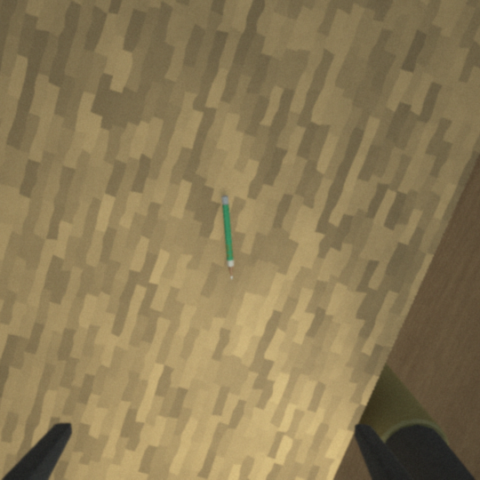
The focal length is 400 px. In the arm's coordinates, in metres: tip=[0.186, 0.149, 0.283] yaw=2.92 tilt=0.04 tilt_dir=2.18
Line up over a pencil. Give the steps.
Pencil: at (228, 234)
Spot straight below the gripper: (216, 248)
Error right in the picture ≈ 0.013 m
Error up in the picture ≈ 0.017 m
Picture right, in the arm's axes = (cos(yaw), sin(yaw)) = (cos(2.92), sin(2.92)) = (-0.976, 0.220)
Picture up, in the arm's axes = (-sin(yaw), cos(yaw)) = (-0.220, -0.976)
Move = error right × picture right + error up × picture up = 0.013 × (-0.976, 0.220) + 0.017 × (-0.220, -0.976) = (-0.016, -0.014) m
New position = tip + move = (0.186, 0.149) + (-0.016, -0.014) = (0.170, 0.135) m
Length of the move = √((-0.016)² + (-0.014)²) = 0.021 m
Lined up to begin with (within 0.02 m)? 0.021 ≥ 0.02, so no
